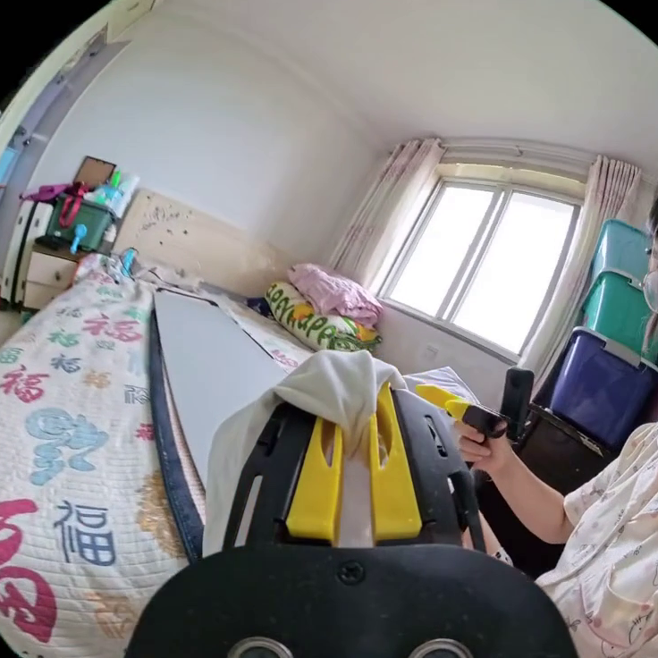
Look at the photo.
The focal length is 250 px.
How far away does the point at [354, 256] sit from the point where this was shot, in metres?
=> 3.980 metres or so.
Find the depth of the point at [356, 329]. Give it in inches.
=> About 120.0 inches.
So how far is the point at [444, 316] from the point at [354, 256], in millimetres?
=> About 1703 millimetres apart.
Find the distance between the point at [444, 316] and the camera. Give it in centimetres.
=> 320.1 centimetres.
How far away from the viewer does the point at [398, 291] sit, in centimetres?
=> 392.2 centimetres.
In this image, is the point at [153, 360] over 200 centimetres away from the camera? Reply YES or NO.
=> NO.
